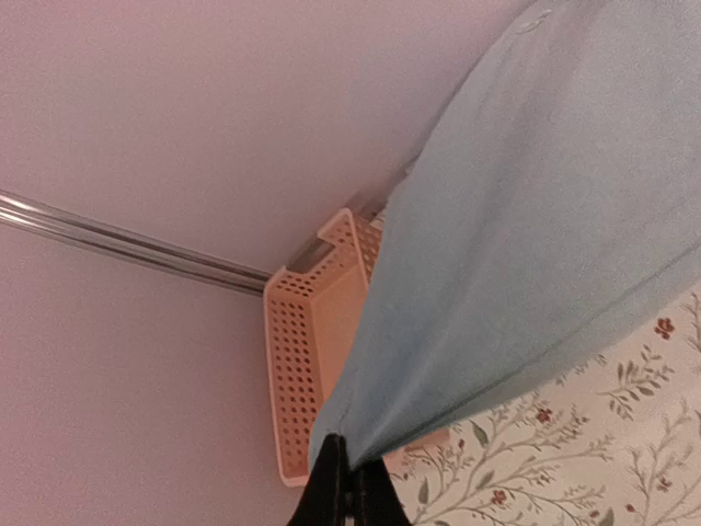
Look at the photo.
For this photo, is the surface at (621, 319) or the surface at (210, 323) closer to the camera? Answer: surface at (621, 319)
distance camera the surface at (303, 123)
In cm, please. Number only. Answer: 41.4
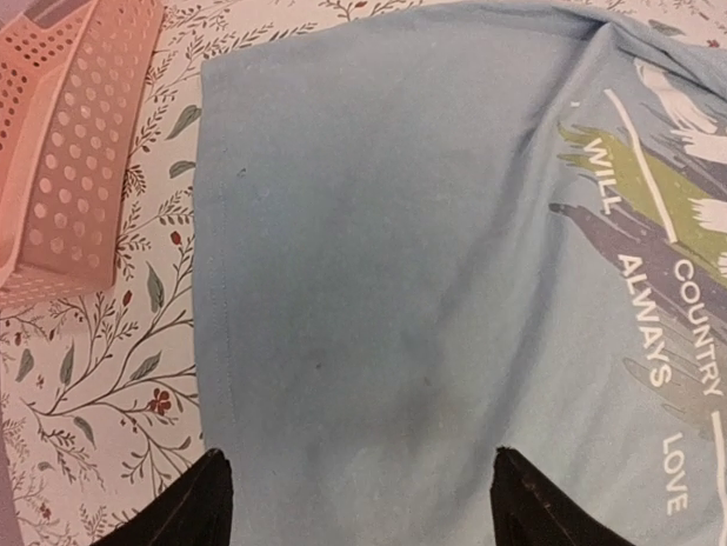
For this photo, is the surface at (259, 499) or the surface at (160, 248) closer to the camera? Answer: surface at (259, 499)
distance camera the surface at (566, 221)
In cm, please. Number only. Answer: 18.0
